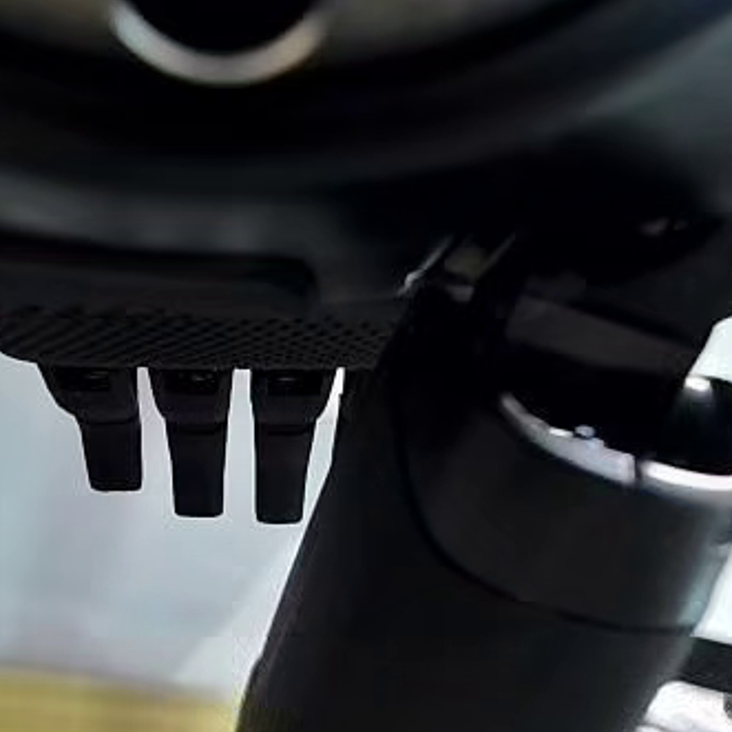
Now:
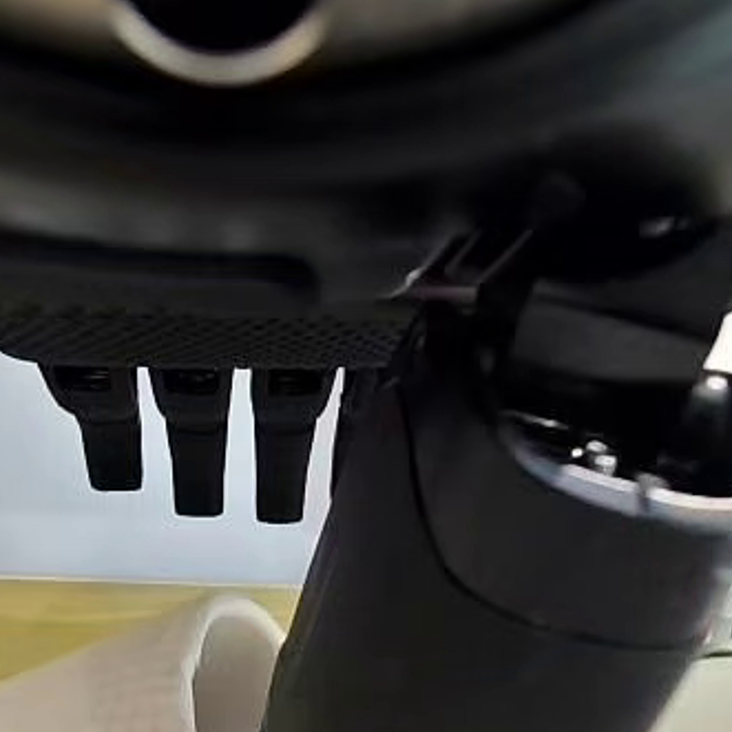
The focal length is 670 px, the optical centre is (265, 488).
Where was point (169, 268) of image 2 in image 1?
on the gripper
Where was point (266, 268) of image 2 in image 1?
on the gripper
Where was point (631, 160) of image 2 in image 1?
on the gripper
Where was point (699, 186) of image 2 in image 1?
on the gripper
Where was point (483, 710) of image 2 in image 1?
on the gripper
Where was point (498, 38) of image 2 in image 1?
on the gripper
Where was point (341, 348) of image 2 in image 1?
on the gripper
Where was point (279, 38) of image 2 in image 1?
on the gripper
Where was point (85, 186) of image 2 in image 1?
on the gripper
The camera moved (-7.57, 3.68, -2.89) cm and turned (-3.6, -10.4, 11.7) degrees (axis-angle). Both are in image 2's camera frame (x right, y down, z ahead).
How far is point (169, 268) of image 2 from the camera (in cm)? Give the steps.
Match in image 1: it moves with the camera, so can't triangulate
Depth ≈ 6.5 cm
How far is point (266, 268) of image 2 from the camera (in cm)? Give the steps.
Match in image 1: it moves with the camera, so can't triangulate
Depth ≈ 6.5 cm
